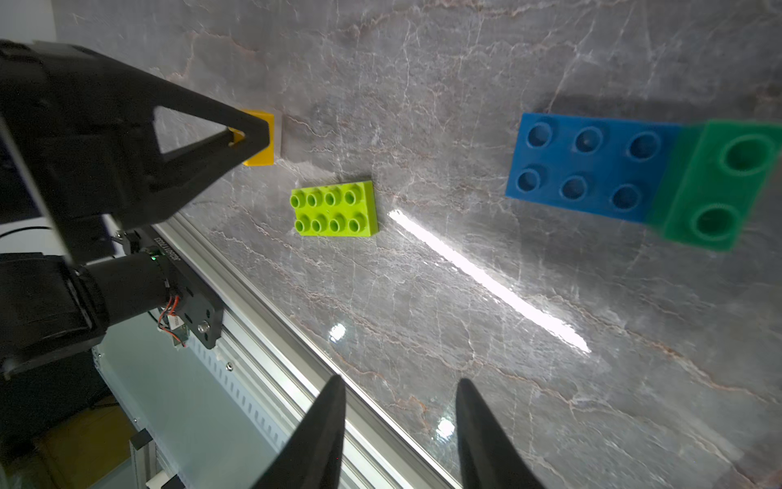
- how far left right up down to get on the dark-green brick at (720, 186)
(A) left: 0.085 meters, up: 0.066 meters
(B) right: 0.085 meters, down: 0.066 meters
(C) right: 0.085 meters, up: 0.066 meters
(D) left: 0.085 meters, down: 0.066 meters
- C
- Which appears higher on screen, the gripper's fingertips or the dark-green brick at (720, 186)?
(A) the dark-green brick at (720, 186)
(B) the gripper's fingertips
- A
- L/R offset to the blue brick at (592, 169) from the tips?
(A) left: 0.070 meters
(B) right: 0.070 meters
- B
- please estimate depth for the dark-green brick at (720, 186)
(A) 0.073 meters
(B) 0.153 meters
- A
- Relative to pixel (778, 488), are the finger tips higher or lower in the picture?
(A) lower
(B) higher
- B
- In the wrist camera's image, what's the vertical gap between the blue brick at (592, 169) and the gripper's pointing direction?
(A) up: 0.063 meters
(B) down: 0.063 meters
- A
